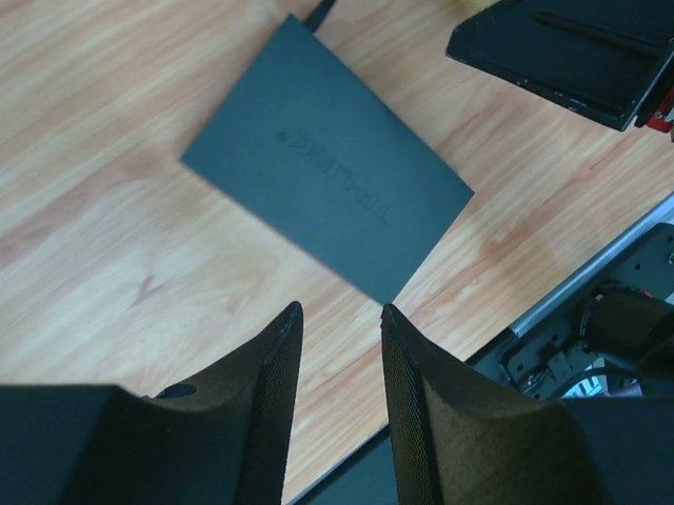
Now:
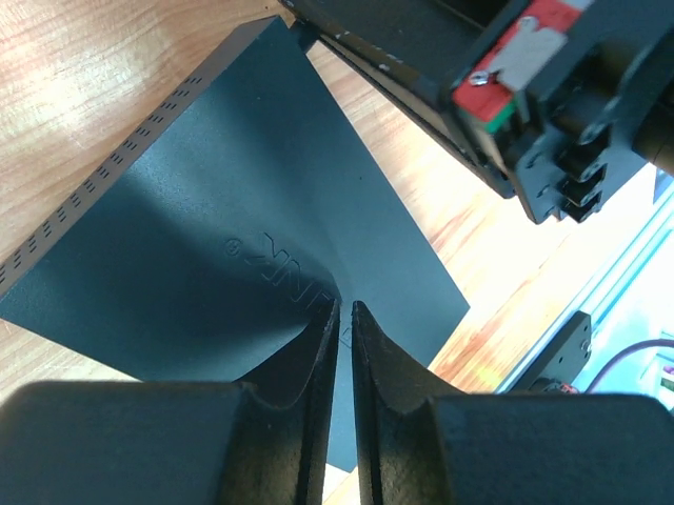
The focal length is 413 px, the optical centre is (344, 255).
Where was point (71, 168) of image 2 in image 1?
[228, 69]
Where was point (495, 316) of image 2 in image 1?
[543, 206]
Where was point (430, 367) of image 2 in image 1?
[477, 240]
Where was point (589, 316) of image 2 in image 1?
[671, 226]
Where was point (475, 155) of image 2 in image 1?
moved
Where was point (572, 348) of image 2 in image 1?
[653, 258]
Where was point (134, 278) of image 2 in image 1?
[254, 115]
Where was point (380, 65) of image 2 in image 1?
moved
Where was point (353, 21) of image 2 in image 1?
moved
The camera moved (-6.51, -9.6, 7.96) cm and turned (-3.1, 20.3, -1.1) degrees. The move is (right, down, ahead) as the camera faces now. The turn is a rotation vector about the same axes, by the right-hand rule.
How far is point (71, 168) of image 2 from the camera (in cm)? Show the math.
Same point in image 1: (228, 69)
Lens distortion: small
With the camera's turn undone = (228, 69) rotated by (3.1, -20.3, 1.1) degrees = (42, -2)
Parallax in y = -2 - 168 = -170 px
Pixels from centre = -2 - 255 = -257 px
Depth = (focal length · move down - pixels from centre · move ahead) / parallax = (413 · (-9.6) - (-257) · 7.96) / (-170) = (-3964.8 - (-2045.72)) / (-170) = -1919.08 / (-170) = 11.3 cm
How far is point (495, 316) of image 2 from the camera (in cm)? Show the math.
Same point in image 1: (543, 206)
Lens distortion: small
With the camera's turn undone = (543, 206) rotated by (3.1, -20.3, 1.1) degrees = (385, 191)
Parallax in y = 191 - 316 = -125 px
Pixels from centre = 191 - 255 = -64 px
Depth = (focal length · move down - pixels from centre · move ahead) / parallax = (413 · (-9.6) - (-64) · 7.96) / (-125) = (-3964.8 - (-509.44)) / (-125) = -3455.36 / (-125) = 27.6 cm
